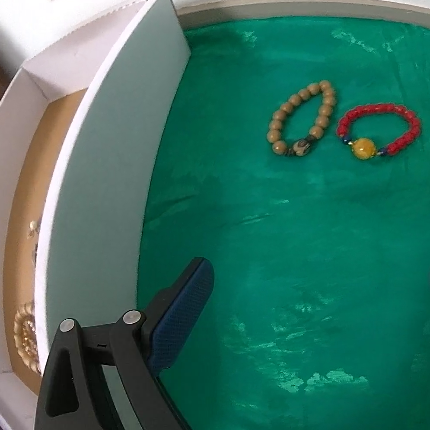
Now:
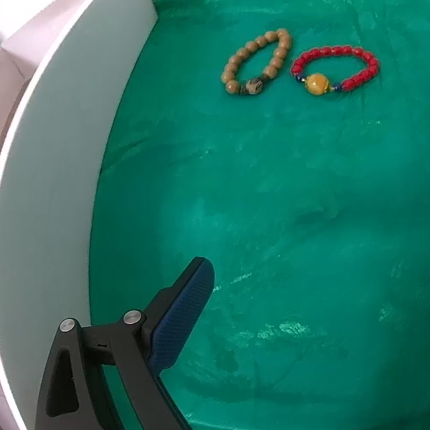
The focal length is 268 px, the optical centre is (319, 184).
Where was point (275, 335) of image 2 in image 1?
[322, 382]
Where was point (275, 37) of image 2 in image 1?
[319, 90]
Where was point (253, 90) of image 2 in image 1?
[300, 153]
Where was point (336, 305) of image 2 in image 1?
[377, 358]
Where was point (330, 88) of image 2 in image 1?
[376, 153]
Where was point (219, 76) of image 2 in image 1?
[265, 134]
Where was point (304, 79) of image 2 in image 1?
[351, 143]
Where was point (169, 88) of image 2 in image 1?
[211, 140]
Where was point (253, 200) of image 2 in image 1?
[306, 267]
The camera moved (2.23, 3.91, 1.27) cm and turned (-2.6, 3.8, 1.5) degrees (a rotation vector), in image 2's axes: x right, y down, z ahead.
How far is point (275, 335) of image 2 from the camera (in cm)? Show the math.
In image 1: (322, 382)
Lens distortion: too large to triangulate
Depth by eye: about 13.8 cm
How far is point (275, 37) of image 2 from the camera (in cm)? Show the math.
In image 1: (319, 90)
Lens distortion: too large to triangulate
Depth by eye: about 21.9 cm
